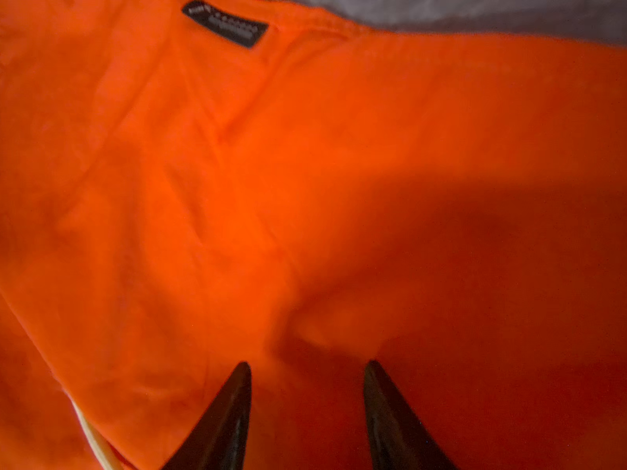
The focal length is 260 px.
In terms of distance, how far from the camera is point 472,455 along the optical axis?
8.5cm

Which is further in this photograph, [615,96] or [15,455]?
[15,455]

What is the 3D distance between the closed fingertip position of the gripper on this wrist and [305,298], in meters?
0.026

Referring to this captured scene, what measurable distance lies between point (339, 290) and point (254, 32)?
0.361 feet

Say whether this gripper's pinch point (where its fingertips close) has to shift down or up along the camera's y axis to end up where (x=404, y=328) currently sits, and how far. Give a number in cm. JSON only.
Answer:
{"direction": "up", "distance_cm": 1.8}

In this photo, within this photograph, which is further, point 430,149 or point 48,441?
point 48,441

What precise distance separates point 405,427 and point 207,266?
8.9 centimetres

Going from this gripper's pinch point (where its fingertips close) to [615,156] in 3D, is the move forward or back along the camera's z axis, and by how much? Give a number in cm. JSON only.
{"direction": "back", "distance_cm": 2.0}

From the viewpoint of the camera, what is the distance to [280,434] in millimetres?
101

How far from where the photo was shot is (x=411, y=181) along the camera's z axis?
0.304 ft

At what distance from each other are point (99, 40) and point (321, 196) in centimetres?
16.5

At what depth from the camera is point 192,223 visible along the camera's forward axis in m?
0.116

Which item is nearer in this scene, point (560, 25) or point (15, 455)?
point (560, 25)

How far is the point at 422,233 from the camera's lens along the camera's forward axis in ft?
0.304

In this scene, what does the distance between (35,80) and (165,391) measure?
20.3cm

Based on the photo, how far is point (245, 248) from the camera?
110 millimetres

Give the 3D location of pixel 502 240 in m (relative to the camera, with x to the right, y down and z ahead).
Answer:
(0.060, 0.002, 0.086)

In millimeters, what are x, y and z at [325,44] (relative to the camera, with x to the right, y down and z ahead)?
(5, -71, 103)

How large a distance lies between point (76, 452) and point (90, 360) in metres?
0.049

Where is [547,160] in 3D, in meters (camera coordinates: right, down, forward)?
(0.070, -0.021, 0.081)

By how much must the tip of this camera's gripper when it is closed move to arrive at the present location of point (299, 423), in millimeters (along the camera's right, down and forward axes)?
(-1, 18, 5)

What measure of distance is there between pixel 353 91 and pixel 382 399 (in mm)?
98

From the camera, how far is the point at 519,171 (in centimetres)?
8.4

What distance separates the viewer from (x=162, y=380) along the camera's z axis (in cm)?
11.4

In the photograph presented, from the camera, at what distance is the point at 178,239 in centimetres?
11.8
